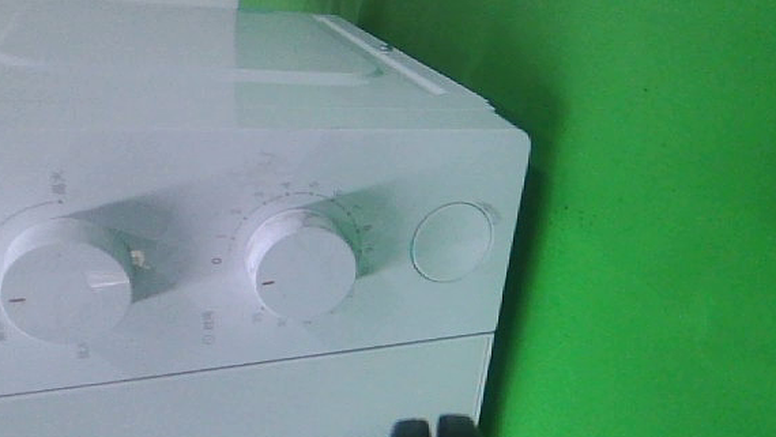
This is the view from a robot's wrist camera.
open gripper how much for the round button?
(A) 64 mm
(B) 35 mm
(B) 35 mm
Find the depth of the round button.
(A) 480 mm
(B) 267 mm
(B) 267 mm
